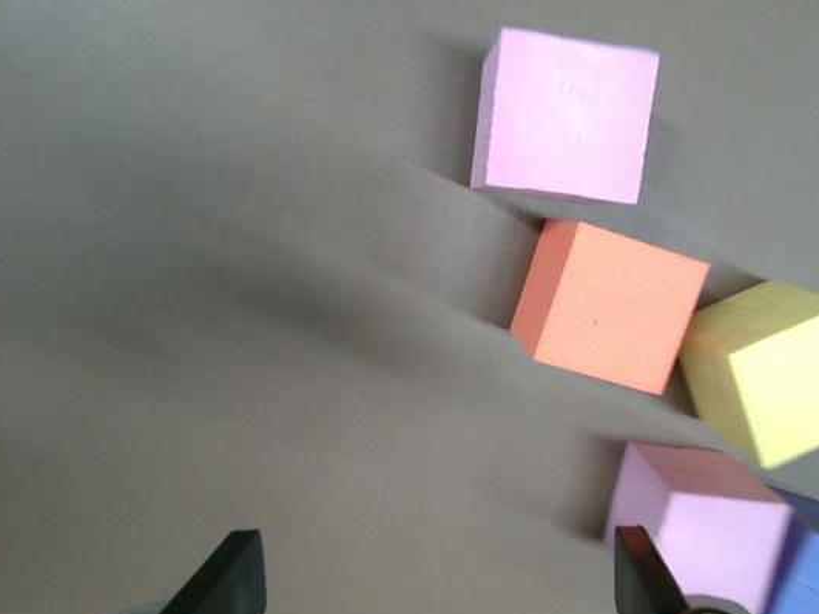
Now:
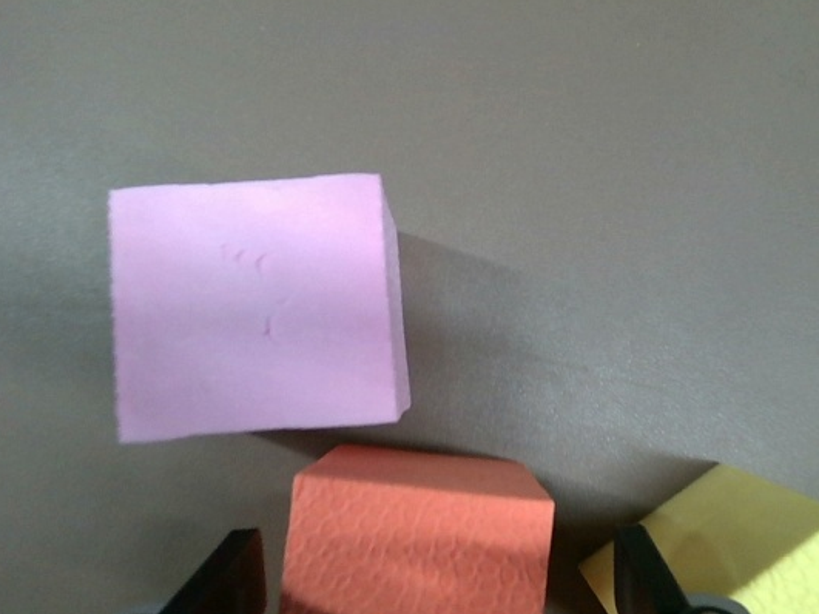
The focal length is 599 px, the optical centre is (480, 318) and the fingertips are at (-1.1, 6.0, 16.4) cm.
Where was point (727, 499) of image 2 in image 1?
[773, 295]
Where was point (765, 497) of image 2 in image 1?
[799, 296]
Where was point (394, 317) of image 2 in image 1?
[645, 144]
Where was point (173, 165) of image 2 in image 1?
[474, 6]
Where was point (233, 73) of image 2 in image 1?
out of view
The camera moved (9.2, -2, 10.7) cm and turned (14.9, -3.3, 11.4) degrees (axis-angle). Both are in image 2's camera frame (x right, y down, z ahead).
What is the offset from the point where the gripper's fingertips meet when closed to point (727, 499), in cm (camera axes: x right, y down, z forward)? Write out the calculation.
Match in image 1: (773, 295)
Lens distortion: small
With the camera's turn undone = (773, 295) rotated by (-14.9, 3.3, -11.4) degrees = (826, 389)
Shift in y = 389 - 499 = -110 px
Pixels from centre = 389 - 318 = 71 px
Depth = (focal length * move down - pixels from centre * move ahead) / shift = (599 * (-2) - 71 * 10.7) / (-110) = (-1198 - 759.7) / (-110) = -1957.7 / (-110) = 17.8 cm
Right of the camera = (x - centre x) * depth / focal length = (727 - 480) * 17.8 / 599 = 7.3 cm
Down from the camera = (y - centre y) * depth / focal length = (499 - 318) * 17.8 / 599 = 5.4 cm
From the fingertips = (right, down, depth) - fingertips = (7.3, 5.4, 17.8) - (-1.1, 6.0, 16.4) = (8.4, -0.6, 1.4) cm
Would the fingertips close on that exact spot? no
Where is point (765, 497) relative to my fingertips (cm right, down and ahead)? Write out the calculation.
Match in image 1: (799, 296)
Lens distortion: small
With the camera's turn undone = (799, 296) rotated by (-14.9, 3.3, -11.4) degrees = (853, 385)
Shift in y = 385 - 497 = -112 px
Pixels from centre = 385 - 318 = 67 px
Depth = (focal length * move down - pixels from centre * move ahead) / shift = (599 * (-2) - 67 * 10.7) / (-112) = (-1198 - 716.9) / (-112) = -1914.9 / (-112) = 17.1 cm
Right of the camera = (x - centre x) * depth / focal length = (765 - 480) * 17.1 / 599 = 8.1 cm
Down from the camera = (y - centre y) * depth / focal length = (497 - 318) * 17.1 / 599 = 5.1 cm
From the fingertips = (right, down, depth) - fingertips = (8.1, 5.1, 17.1) - (-1.1, 6.0, 16.4) = (9.2, -0.9, 0.7) cm
Would the fingertips close on that exact spot? no
